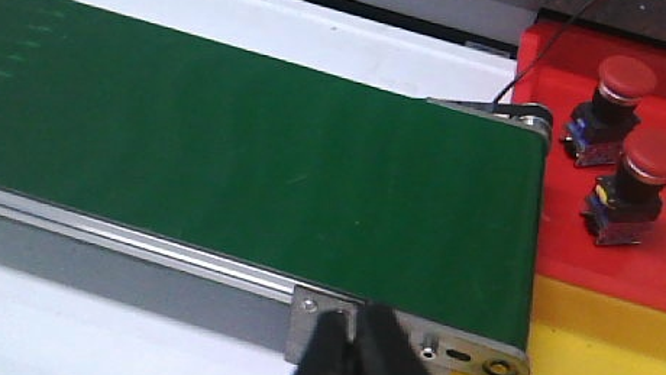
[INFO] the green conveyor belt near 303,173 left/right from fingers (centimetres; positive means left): 2.9
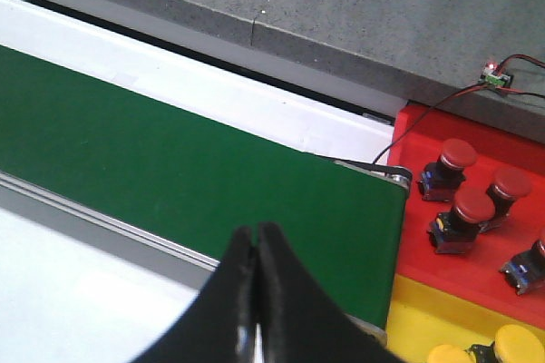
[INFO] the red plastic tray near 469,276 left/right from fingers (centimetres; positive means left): -22.0
